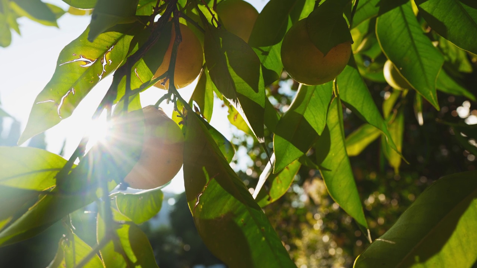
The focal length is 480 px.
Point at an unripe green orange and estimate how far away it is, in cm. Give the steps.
Location: (157, 151)
Endpoints: (149, 188), (166, 115)
Size in pixels = √((166 − 149)² + (188 − 115)²) = 75 px
Real size ≈ 6.0 cm
Distance from the camera = focal length × real size / size in pixels = 480 × 6.0 / 75 = 38.4 cm
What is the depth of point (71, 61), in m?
0.396
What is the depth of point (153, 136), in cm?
37.7
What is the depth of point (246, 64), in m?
0.359
